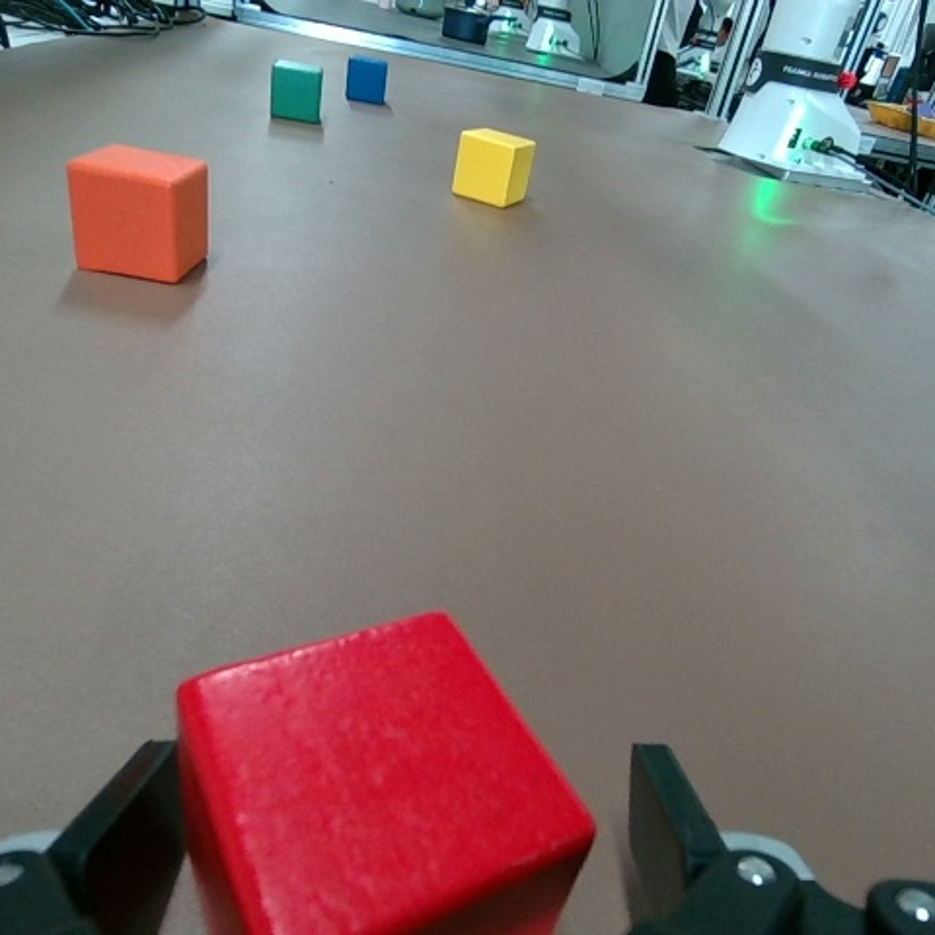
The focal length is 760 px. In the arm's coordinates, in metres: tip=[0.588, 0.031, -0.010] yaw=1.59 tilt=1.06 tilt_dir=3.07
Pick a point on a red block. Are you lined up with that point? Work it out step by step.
Red block: at (371, 793)
Spot straight below the gripper: (410, 761)
Offset right in the picture ≈ -0.009 m
Offset up in the picture ≈ -0.040 m
Picture right, in the arm's axes = (cos(yaw), sin(yaw)) = (cos(1.59), sin(1.59)) = (-0.019, 1.000)
Picture up, in the arm's axes = (-sin(yaw), cos(yaw)) = (-1.000, -0.019)
Move = offset right × picture right + offset up × picture up = -0.009 × (-0.019, 1.000) + (-0.040) × (-1.000, -0.019) = (0.040, -0.008) m
Goal = tip + move = (0.588, 0.031) + (0.040, -0.008) = (0.628, 0.023) m
Length of the move = √(0.040² + (-0.008)²) = 0.041 m
Lined up (within 0.02 m)? 0.041 ≥ 0.02, so no
